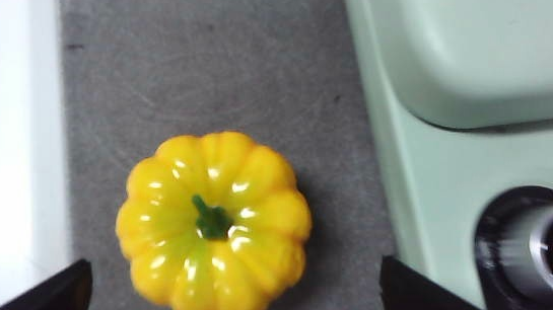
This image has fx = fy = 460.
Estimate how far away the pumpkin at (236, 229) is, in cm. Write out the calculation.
Actual span ≈ 7.5 cm
Edge pixels: (118, 214), (306, 238)
Span in the image = √((306 - 118)² + (238 - 214)²) = 190 px
Depth = focal length · actual span / span in the image = 460 · 7.5 / 190 = 18.2 cm
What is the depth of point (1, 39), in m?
0.245
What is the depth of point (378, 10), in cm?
18.2
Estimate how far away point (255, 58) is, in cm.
24.5
